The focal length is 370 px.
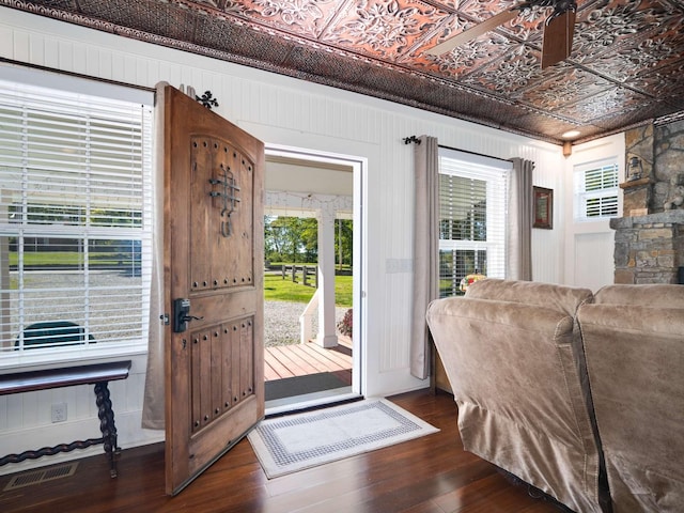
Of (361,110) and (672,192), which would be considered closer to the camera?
(361,110)

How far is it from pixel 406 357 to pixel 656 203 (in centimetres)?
333

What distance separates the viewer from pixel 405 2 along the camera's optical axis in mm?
2189

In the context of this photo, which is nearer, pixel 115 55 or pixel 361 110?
pixel 115 55

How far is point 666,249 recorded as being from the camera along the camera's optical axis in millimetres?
3826

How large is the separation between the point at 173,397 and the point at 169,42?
7.60 ft

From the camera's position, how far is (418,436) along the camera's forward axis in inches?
103

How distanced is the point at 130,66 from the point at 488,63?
2644 millimetres

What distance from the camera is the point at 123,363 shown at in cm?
237

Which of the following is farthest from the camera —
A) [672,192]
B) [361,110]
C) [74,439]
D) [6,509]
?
[672,192]

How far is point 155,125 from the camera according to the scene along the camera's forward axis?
2314mm

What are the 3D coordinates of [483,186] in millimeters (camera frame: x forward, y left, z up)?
(4324, -1675, 828)

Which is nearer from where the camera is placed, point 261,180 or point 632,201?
point 261,180

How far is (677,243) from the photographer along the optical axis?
3.81 metres

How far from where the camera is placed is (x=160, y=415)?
2346mm

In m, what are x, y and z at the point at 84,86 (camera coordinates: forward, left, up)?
(2.32, 1.63, 1.08)

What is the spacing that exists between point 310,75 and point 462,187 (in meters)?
2.09

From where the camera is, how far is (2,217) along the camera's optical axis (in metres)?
2.18

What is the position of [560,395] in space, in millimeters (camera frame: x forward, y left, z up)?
(1561, -933, -595)

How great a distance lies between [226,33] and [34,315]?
7.20ft

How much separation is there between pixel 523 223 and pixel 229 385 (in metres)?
3.53

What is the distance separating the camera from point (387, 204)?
3479 mm

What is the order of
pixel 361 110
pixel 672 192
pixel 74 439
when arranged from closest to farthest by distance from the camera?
1. pixel 74 439
2. pixel 361 110
3. pixel 672 192
